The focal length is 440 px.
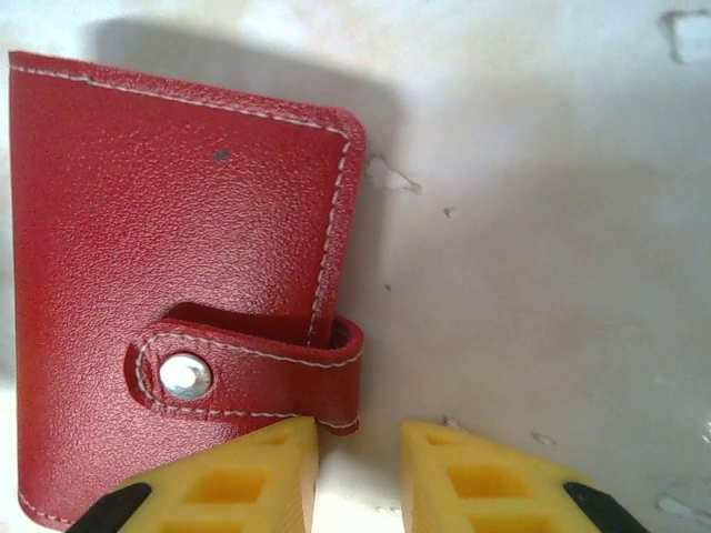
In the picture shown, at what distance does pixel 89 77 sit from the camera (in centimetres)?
7.7

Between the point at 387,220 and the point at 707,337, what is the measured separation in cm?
5.6

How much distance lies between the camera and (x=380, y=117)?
0.265 ft

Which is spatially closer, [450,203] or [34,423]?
[450,203]

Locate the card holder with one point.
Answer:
(168, 222)

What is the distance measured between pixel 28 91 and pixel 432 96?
0.242 feet

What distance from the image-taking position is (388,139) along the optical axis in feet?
0.266

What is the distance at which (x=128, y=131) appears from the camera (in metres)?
0.078

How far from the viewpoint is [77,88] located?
3.06 inches

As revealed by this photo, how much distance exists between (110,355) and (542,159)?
0.092 meters

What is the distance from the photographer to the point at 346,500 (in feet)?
0.329

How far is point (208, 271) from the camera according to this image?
8.3cm

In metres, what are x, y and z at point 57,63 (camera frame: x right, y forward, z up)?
(-0.053, 0.077, 0.037)

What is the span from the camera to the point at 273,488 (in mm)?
64

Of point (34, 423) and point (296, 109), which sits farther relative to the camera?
point (34, 423)

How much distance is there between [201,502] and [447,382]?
0.157 ft

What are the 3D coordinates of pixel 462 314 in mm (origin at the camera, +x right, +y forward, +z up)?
(20, 82, -8)
